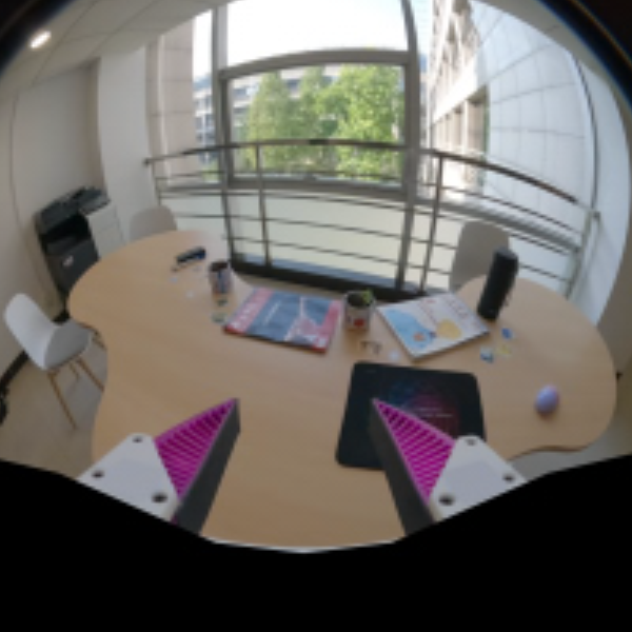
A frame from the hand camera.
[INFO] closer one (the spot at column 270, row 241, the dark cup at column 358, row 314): The dark cup at column 358, row 314
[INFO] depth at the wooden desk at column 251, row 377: 0.58 m
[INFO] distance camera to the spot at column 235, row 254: 2.50 m
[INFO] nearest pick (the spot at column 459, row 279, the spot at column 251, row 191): The spot at column 459, row 279
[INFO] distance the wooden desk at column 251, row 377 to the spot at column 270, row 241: 1.84 m
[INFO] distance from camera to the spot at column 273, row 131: 1.70 m
